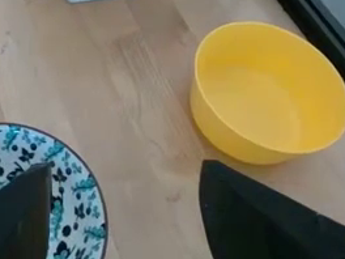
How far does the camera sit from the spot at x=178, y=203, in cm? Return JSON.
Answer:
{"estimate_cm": 31.3}
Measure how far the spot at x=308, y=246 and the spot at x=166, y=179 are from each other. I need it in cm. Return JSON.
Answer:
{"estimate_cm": 25.1}
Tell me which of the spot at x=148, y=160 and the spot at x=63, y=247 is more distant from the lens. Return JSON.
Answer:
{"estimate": "spot at x=148, y=160"}
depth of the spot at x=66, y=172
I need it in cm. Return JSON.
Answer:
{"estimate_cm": 25.2}
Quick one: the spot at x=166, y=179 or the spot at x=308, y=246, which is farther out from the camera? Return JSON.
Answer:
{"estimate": "spot at x=166, y=179"}
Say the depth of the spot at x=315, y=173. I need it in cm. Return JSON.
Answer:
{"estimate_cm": 36.3}
